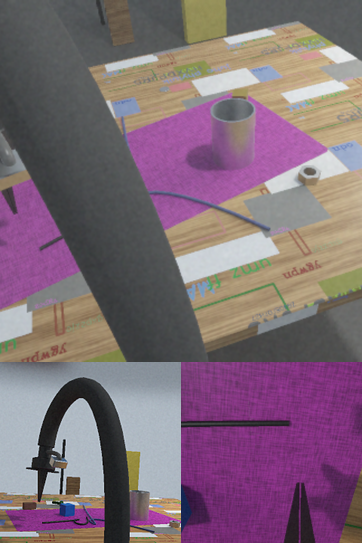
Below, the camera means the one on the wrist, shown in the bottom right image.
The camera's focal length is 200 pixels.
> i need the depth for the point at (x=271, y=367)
Depth: 17.1 cm.
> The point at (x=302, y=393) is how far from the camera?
18.0 cm from the camera.
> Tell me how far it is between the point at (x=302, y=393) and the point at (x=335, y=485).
About 11.4 cm, straight-line.
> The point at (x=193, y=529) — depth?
About 25.8 cm from the camera.
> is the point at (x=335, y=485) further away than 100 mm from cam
yes
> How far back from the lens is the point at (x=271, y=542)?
Roughly 26.7 cm.
